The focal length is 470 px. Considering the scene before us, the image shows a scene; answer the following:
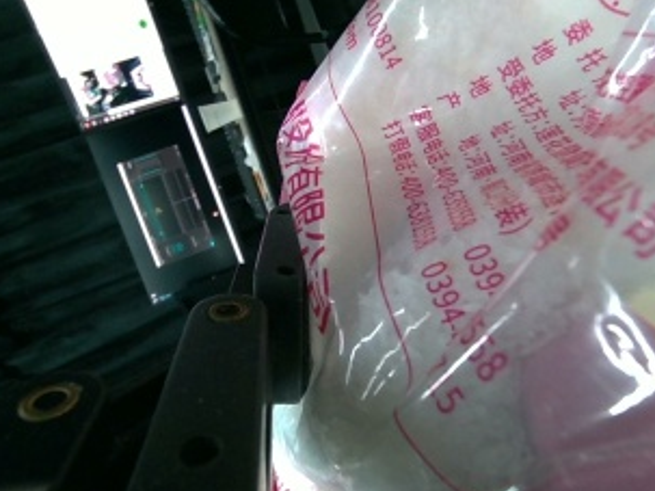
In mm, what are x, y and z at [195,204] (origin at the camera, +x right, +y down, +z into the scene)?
(-455, -142, 1622)

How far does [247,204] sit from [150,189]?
0.330m

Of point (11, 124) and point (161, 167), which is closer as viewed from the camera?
point (161, 167)

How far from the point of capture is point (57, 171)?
1912mm

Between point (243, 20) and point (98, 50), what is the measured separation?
2.400ft

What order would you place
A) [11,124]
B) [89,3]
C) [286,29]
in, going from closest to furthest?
[286,29] < [89,3] < [11,124]

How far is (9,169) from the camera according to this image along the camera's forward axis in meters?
1.880

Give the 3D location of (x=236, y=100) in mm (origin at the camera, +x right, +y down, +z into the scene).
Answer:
(-217, -347, 1121)

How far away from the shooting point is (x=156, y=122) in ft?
5.060

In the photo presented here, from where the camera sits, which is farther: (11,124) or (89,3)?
(11,124)

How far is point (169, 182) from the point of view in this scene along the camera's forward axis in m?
1.594

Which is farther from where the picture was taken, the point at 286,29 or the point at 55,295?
the point at 55,295

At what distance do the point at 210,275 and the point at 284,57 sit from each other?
2.647 feet

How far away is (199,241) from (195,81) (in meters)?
0.541

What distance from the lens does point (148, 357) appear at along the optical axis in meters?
2.112

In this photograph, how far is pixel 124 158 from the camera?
61.31 inches

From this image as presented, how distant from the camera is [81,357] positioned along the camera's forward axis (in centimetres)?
205.0

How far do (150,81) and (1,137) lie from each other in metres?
0.820

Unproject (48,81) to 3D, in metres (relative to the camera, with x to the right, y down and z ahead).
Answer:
(-1.109, -0.654, 1.852)

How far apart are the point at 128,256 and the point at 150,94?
792mm

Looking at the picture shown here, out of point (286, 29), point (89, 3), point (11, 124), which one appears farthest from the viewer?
point (11, 124)

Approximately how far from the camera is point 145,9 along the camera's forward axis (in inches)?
57.03

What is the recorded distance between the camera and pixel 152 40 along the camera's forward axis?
1.472 meters
